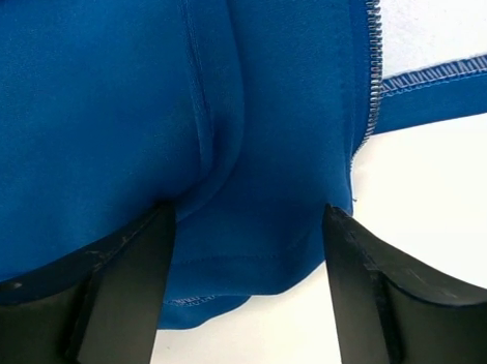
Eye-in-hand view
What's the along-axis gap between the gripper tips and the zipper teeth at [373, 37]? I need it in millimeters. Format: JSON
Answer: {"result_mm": 44}
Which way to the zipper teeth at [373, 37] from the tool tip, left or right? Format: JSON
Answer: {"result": "right"}
